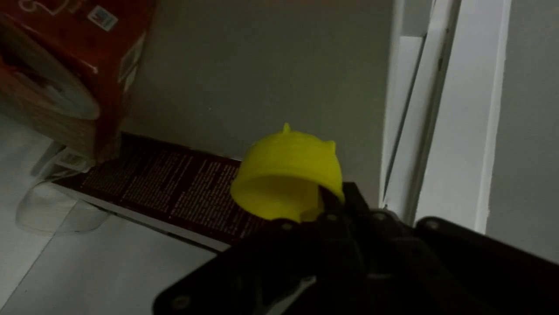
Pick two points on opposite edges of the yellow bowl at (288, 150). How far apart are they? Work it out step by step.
Physical span ≈ 5.2 cm
Opposite edges: (243, 159), (344, 197)
Span in pixels = √((344 − 243)² + (197 − 159)²) = 108 px
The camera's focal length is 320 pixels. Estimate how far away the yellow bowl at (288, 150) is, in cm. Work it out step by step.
Distance = focal length × physical span ÷ span in pixels = 320 × 5.2 ÷ 108 = 15.4 cm
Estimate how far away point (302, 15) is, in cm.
13.9
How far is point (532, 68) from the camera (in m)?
0.393
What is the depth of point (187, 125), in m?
0.282
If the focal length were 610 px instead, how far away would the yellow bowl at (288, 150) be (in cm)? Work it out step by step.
Distance = focal length × physical span ÷ span in pixels = 610 × 5.2 ÷ 108 = 29.4 cm
